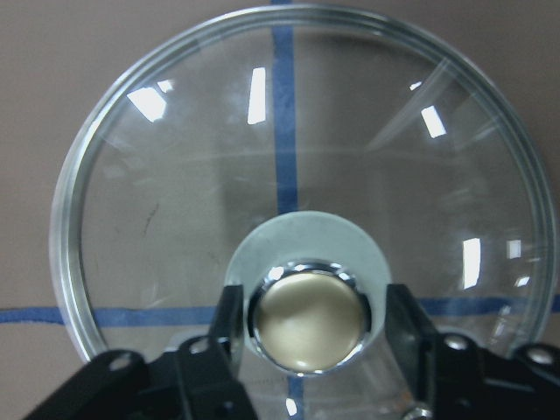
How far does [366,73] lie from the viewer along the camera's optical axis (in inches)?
7.11

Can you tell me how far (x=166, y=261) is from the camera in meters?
0.20

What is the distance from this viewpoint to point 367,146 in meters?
0.19

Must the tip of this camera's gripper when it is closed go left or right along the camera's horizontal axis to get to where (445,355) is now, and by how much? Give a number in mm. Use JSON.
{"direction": "right", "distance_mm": 29}

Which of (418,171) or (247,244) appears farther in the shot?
(418,171)

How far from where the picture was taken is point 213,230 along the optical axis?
19.4cm

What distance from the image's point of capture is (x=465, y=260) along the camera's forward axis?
194 mm

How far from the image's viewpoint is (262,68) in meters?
0.18

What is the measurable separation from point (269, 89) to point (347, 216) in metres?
0.07

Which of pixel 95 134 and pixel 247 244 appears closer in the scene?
pixel 247 244

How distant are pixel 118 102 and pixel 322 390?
17.0 centimetres

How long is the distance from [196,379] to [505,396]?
0.237 ft

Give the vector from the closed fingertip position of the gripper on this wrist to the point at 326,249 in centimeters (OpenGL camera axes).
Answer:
(0.3, 2.4, 1.0)

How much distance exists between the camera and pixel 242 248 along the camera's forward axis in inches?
6.24

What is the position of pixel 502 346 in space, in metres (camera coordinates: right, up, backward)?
(0.104, -0.067, -0.198)

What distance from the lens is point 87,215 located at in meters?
0.19

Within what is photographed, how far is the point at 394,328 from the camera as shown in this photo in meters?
0.15

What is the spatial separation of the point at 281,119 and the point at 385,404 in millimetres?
151

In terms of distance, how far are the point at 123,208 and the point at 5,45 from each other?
0.294 feet

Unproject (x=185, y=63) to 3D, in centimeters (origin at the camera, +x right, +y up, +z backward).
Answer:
(-4.5, 6.4, -18.0)

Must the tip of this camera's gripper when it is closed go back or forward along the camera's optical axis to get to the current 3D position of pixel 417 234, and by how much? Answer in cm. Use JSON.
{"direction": "forward", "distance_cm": 3.3}

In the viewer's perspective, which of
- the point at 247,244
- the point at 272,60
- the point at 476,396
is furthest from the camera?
the point at 272,60

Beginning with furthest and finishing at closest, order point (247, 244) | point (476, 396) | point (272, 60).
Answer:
point (272, 60)
point (247, 244)
point (476, 396)

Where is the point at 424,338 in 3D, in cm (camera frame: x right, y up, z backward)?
(3.9, -3.7, -11.6)

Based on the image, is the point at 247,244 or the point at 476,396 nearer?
the point at 476,396

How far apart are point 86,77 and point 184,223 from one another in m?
0.08

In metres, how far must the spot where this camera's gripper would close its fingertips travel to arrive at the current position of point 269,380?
0.07
